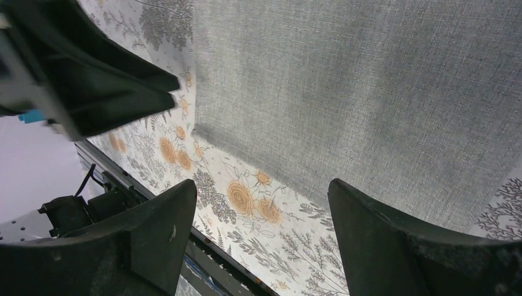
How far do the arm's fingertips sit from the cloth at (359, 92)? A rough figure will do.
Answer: approximately 0.09 m
